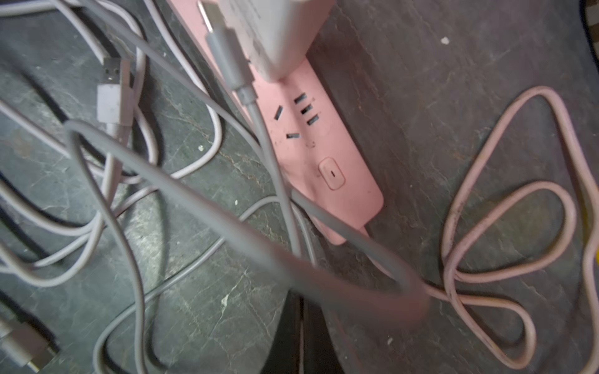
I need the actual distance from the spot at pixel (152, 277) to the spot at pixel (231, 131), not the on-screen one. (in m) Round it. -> 0.10 m.
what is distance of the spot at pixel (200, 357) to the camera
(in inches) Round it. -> 5 in.
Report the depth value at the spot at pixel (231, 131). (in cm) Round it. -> 13 cm.
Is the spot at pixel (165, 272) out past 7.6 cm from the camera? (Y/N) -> Y.
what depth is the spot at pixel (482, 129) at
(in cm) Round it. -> 18 cm.
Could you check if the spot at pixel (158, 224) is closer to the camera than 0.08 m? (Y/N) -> N.
